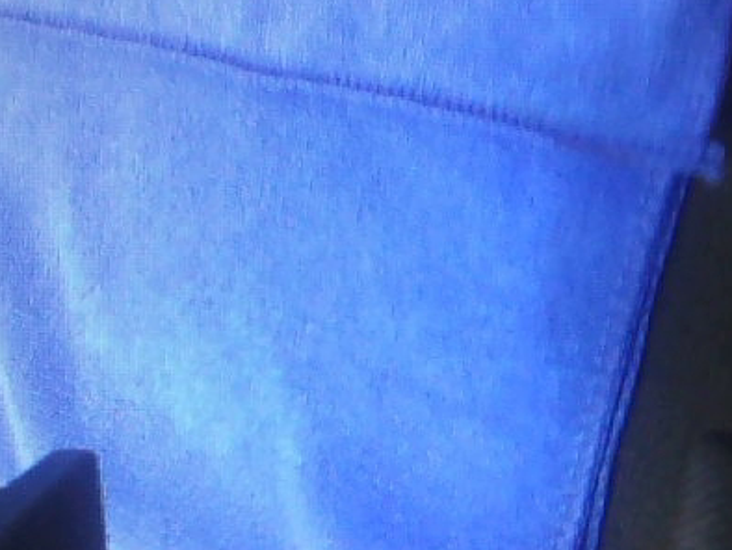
> Could you work out the distance between the spot at pixel (483, 277) and the towel at (272, 227)? Write 'NOT_FOUND' for anything that's not in the picture.
2.1 in
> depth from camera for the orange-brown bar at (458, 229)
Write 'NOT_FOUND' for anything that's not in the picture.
NOT_FOUND
> Which one is more distant from the lens: the spot at pixel (249, 497) or the spot at pixel (636, 188)?
The spot at pixel (249, 497)
